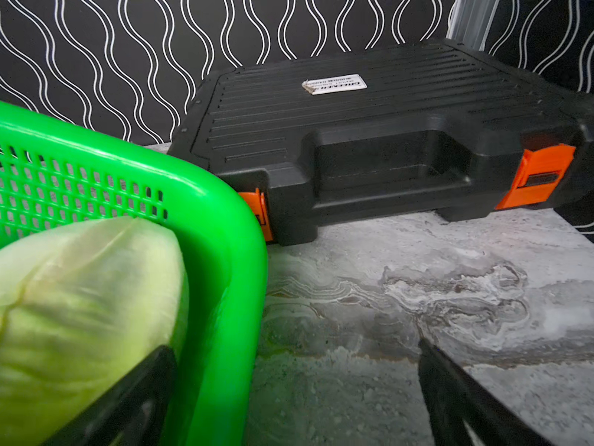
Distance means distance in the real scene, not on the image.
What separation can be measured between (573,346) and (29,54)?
672 mm

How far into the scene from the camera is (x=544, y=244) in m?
0.20

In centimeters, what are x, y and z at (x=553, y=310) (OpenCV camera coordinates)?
(17.5, 5.5, 17.0)

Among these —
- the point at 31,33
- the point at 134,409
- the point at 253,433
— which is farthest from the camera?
the point at 31,33

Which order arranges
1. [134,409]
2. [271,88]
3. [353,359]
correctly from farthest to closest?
1. [271,88]
2. [353,359]
3. [134,409]

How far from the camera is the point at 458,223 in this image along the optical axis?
22.9 cm

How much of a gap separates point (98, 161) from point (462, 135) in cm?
25.1

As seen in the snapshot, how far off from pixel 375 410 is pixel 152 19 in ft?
1.66

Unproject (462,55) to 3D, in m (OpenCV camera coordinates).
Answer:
(0.198, -0.188, 0.295)

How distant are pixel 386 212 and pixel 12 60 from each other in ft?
1.83

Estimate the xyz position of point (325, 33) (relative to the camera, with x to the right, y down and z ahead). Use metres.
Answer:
(0.043, -0.268, 0.374)

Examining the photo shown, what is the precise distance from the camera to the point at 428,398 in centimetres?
9.0

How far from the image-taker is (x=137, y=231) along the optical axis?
0.443 ft

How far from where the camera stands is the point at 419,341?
165 millimetres

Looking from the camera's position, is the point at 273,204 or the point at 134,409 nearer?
the point at 134,409

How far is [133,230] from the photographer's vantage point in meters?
0.13

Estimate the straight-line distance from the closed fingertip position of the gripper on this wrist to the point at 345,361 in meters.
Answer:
0.08

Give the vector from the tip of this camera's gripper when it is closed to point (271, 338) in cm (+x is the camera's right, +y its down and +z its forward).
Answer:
(-1.9, 2.5, 7.8)

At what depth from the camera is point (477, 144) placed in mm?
183

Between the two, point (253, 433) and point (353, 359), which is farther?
point (353, 359)

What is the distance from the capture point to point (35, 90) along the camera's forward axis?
390 mm

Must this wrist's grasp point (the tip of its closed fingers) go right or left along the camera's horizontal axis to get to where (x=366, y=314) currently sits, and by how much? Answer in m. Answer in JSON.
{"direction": "right", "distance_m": 0.049}

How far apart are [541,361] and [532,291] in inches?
1.91

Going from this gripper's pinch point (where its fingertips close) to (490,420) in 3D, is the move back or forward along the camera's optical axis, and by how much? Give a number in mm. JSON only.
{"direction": "back", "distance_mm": 34}

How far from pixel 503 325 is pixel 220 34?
46.2 centimetres

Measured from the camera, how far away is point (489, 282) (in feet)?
0.61

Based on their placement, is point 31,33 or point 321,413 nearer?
point 321,413
